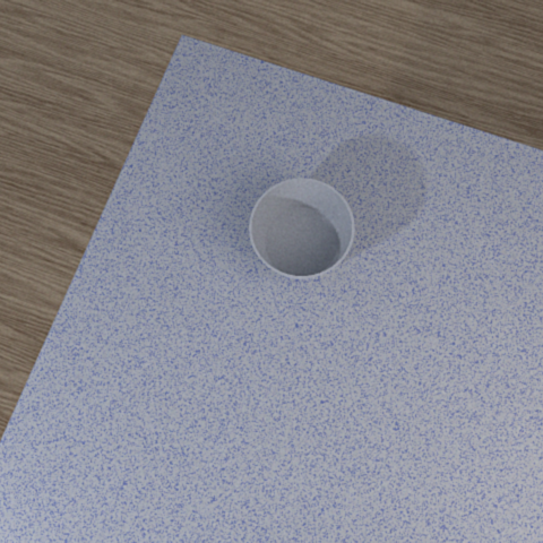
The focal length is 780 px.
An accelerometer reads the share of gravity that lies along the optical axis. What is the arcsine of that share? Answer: 75 degrees
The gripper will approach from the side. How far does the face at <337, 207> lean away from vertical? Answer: 13 degrees
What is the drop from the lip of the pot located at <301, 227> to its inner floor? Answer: 5.5cm
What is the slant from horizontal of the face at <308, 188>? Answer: 77 degrees
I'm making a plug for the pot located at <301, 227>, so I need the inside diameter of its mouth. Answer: 11.2cm
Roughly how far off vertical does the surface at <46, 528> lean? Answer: 90 degrees
